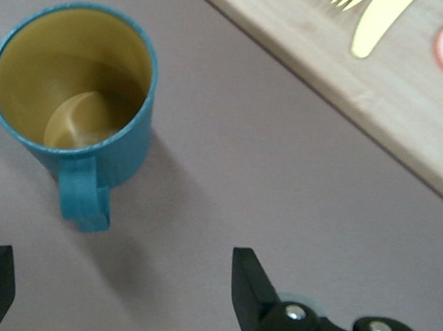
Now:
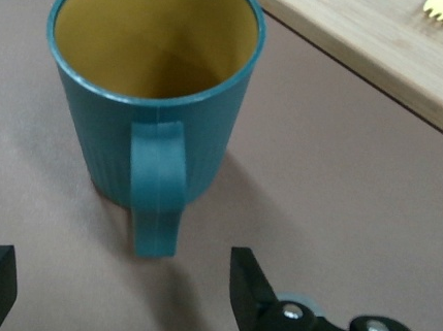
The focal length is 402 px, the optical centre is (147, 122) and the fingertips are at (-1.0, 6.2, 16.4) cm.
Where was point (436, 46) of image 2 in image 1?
[337, 28]
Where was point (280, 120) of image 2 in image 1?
[201, 102]
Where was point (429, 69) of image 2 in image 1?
[326, 52]
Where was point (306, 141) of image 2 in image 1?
[221, 120]
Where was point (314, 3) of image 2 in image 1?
out of view
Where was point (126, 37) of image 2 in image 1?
[59, 56]
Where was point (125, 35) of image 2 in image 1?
[58, 55]
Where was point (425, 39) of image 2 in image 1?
[329, 21]
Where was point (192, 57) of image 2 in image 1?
[118, 64]
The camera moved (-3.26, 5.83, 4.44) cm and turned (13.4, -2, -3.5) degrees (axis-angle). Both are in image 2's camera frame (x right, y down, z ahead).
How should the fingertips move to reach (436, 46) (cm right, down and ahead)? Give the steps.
In image 1: (337, 28)
Lens distortion: small
Without the rotation = (337, 28) rotated by (-13.4, 2, 3.5) degrees = (352, 135)
Disparity in y = 135 - 46 = 89 px
Pixels from centre = 135 - 122 = 13 px
Depth = (focal length * move down - pixels from centre * move ahead) / disparity = (402 * 5.83 - 13 * 4.44) / 89 = (2343.66 - 57.72) / 89 = 2285.94 / 89 = 25.7 cm
Right of the camera ≈ 18.7 cm
Down from the camera ≈ -4.9 cm
From the fingertips = (right, down, depth) - fingertips = (18.7, -4.9, 25.7) - (-1.0, 6.2, 16.4) = (19.7, -11.1, 9.3) cm
Between the fingers? no
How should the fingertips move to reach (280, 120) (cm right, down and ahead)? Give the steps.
In image 1: (201, 102)
Lens distortion: small
Without the rotation = (201, 102) rotated by (-13.4, 2, 3.5) degrees = (215, 201)
Disparity in y = 201 - 120 = 81 px
Pixels from centre = 201 - 122 = 79 px
Depth = (focal length * move down - pixels from centre * move ahead) / disparity = (402 * 5.83 - 79 * 4.44) / 81 = (2343.66 - 350.76) / 81 = 1992.9 / 81 = 24.6 cm
Right of the camera = (x - centre x) * depth / focal length = (280 - 147) * 24.6 / 402 = 8.1 cm
Down from the camera = (y - centre y) * depth / focal length = (120 - 122) * 24.6 / 402 = -0.1 cm
From the fingertips = (right, down, depth) - fingertips = (8.1, -0.1, 24.6) - (-1.0, 6.2, 16.4) = (9.1, -6.3, 8.2) cm
Between the fingers? no
